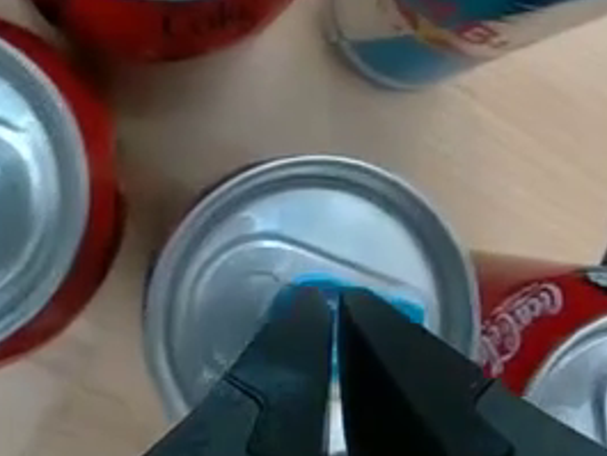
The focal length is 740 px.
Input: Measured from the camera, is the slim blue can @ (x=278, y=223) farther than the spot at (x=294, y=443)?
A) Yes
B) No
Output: A
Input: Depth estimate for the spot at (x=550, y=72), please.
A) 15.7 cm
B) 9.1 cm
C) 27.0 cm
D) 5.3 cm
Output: C
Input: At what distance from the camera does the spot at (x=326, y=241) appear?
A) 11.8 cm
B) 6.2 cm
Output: A
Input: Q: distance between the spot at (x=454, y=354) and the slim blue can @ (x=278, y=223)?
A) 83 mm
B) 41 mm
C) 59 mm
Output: B
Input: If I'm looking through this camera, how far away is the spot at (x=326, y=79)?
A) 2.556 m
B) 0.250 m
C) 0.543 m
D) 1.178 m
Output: B
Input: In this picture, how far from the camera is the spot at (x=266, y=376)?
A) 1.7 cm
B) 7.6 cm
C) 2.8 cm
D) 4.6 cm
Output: B
